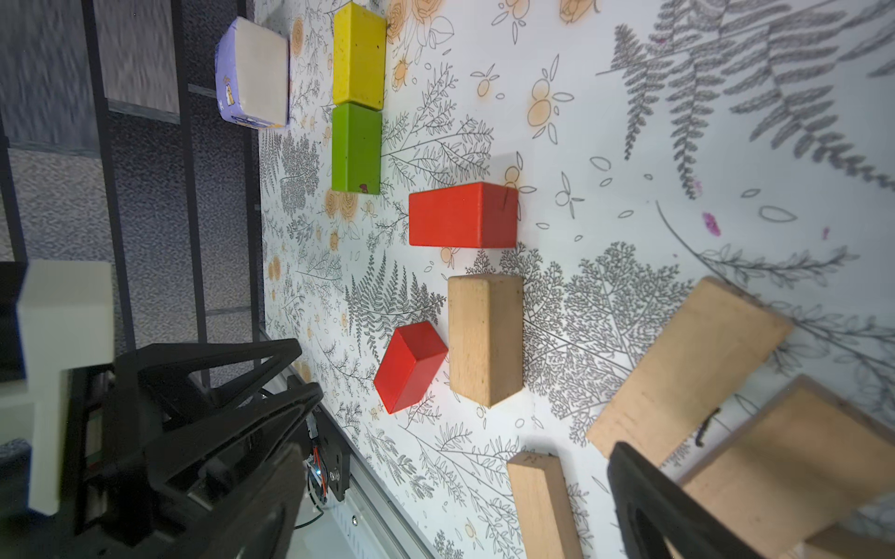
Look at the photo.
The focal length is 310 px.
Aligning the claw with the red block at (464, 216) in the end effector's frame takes 0.5 centimeters to the right and 4.6 centimeters up.
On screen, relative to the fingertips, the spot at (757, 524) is lower.
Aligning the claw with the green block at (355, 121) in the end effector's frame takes 7.6 centimeters to the left and 8.3 centimeters up.
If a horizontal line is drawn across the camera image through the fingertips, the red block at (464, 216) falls above it.
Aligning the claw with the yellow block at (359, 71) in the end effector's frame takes 7.2 centimeters to the left and 11.5 centimeters up.
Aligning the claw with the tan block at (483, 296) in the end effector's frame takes 1.4 centimeters to the right and 1.5 centimeters up.
